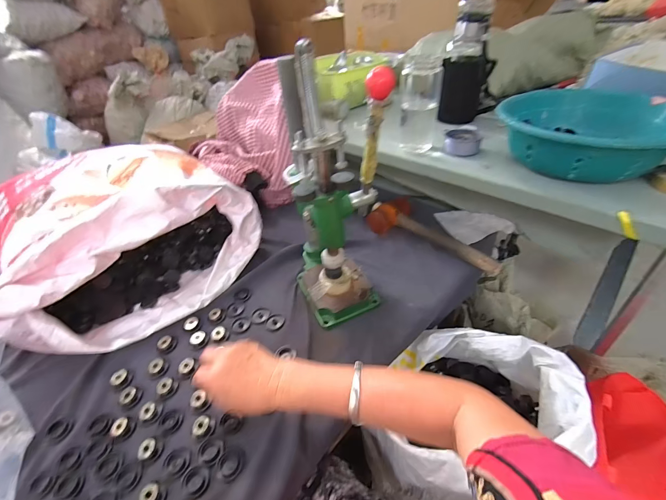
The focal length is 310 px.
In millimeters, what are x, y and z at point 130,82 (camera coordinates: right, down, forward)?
(-1380, -1141, 2114)

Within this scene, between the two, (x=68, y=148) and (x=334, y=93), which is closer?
(x=334, y=93)

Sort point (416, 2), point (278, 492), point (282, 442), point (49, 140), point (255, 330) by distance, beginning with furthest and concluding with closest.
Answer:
1. point (49, 140)
2. point (416, 2)
3. point (255, 330)
4. point (282, 442)
5. point (278, 492)

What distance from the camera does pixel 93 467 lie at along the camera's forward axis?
0.410m

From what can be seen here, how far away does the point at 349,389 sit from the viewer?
1.136 ft

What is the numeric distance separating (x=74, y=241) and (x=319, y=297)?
0.431 m

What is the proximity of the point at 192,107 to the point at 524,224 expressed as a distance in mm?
2324

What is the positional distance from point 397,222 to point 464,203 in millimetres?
163

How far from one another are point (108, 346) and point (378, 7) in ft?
4.682

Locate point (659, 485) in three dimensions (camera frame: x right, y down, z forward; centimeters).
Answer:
(60.0, 43.1, 56.9)

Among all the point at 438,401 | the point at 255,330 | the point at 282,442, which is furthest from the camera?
the point at 255,330

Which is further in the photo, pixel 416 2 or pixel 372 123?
pixel 416 2

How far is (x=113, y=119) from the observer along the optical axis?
7.459 ft

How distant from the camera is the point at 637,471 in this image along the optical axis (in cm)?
59.1

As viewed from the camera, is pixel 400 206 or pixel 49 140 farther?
pixel 49 140

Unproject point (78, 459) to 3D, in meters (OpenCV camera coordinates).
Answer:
(-0.344, 0.283, 0.419)

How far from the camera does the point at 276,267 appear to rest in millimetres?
665

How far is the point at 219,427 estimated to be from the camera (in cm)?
43.7

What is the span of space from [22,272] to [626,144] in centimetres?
88.9

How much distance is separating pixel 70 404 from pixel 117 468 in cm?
14.7

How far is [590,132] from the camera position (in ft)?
1.925

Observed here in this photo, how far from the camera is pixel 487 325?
2.459 feet

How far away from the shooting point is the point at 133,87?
2.142 meters
